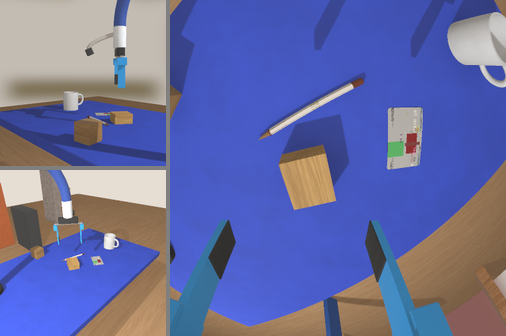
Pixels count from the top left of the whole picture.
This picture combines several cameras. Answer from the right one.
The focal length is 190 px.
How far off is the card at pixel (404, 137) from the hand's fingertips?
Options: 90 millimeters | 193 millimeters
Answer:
193 millimeters
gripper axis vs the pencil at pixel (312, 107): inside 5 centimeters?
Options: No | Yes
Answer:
No
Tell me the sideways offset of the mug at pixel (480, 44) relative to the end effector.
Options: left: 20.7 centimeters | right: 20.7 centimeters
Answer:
right: 20.7 centimeters
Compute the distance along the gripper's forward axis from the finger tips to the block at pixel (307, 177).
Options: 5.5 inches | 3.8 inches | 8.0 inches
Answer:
3.8 inches
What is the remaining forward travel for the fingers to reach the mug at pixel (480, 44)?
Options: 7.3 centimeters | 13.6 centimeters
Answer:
7.3 centimeters
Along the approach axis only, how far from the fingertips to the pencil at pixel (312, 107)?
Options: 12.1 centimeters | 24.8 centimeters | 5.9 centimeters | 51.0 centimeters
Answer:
12.1 centimeters
